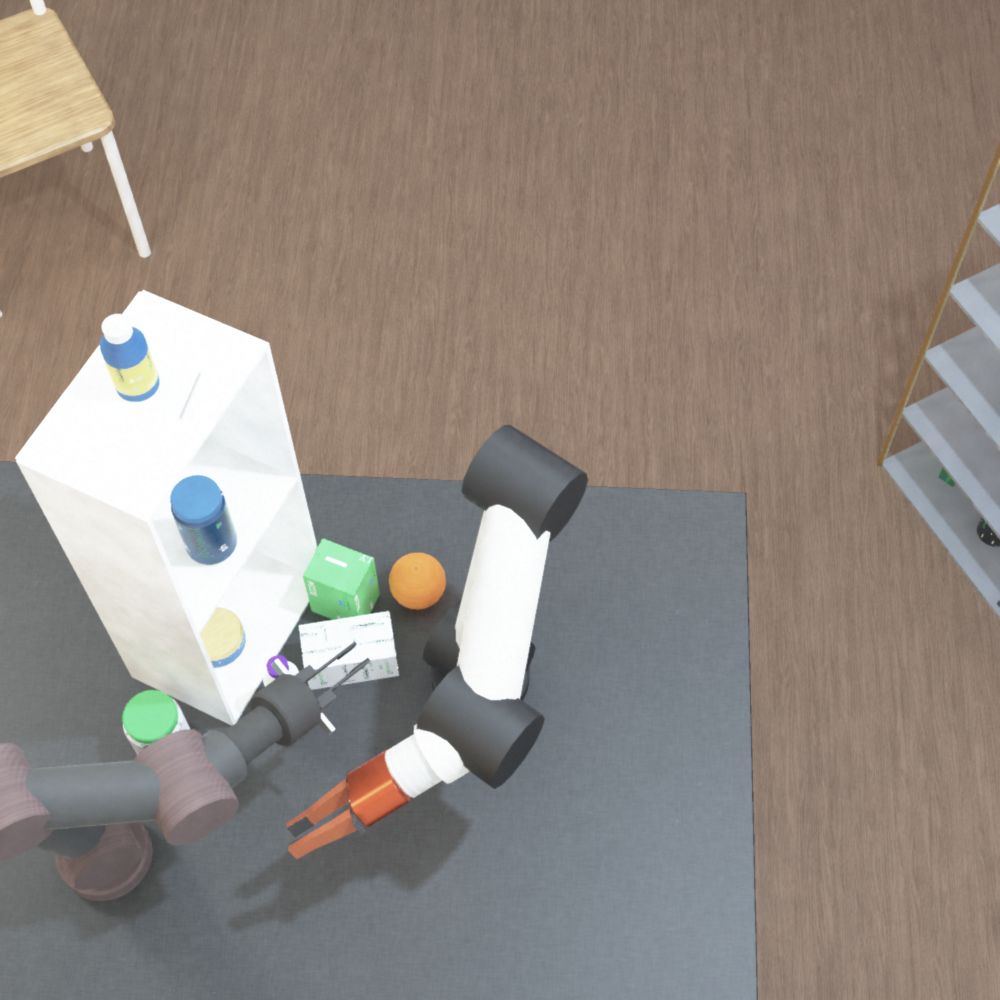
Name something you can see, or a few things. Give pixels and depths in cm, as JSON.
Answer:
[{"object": "can", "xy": [223, 637], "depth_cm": 232.1}, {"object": "bottle", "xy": [128, 360], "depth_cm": 176.7}]

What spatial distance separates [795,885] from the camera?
10.285 ft

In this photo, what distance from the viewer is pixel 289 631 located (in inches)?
93.04

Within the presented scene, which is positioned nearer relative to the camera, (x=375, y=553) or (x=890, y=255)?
(x=375, y=553)

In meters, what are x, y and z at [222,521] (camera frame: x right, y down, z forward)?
(-0.345, 0.027, 2.003)

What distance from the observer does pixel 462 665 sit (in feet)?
6.428

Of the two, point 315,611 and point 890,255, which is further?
point 890,255

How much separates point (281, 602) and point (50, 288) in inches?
69.90

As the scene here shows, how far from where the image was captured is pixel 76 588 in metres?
2.409

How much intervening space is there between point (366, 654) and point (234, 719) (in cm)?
21.1

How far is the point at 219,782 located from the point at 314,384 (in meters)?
1.874

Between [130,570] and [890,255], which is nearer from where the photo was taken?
[130,570]

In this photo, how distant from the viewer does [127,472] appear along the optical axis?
1792mm

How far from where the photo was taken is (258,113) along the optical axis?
4.118 metres

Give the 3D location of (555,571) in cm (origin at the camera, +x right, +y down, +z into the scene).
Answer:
(8.3, 10.7, 241.4)

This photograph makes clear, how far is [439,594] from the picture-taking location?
7.709 ft

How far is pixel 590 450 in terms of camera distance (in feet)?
11.875

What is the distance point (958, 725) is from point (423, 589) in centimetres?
146.1
